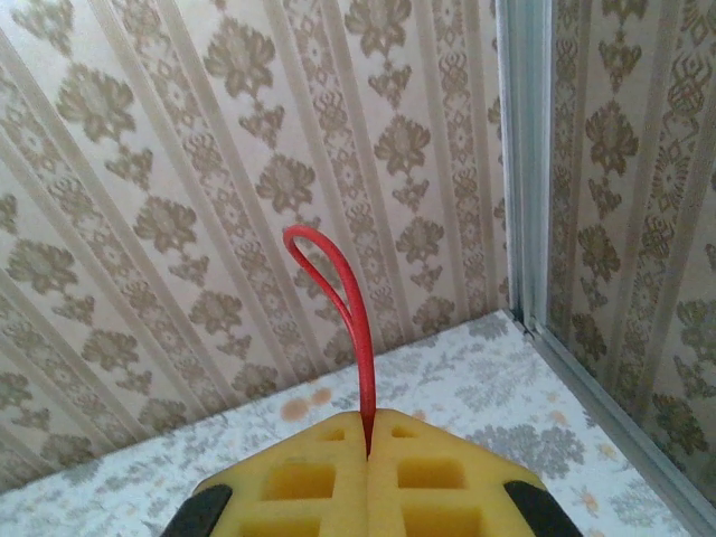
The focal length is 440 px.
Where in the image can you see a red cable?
(356, 324)

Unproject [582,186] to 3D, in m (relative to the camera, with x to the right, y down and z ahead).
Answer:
(0.241, -0.089, 0.474)

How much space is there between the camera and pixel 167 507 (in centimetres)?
53.4

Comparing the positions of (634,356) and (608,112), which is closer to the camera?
(608,112)

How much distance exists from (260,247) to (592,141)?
0.381 m

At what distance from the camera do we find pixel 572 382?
0.580 metres

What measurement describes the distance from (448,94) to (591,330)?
34.6 centimetres

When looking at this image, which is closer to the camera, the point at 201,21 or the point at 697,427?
the point at 201,21

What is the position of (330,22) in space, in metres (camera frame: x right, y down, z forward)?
(-0.030, -0.237, 0.418)

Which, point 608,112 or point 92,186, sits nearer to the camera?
point 608,112

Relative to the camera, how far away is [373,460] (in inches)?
2.79

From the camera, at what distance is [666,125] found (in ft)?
1.130

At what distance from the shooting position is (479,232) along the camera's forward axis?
600mm

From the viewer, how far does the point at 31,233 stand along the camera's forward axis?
1.482ft

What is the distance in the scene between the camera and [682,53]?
310 mm

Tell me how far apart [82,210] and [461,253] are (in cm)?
46.2

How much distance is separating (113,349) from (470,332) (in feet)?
1.594

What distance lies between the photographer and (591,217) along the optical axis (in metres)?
0.477
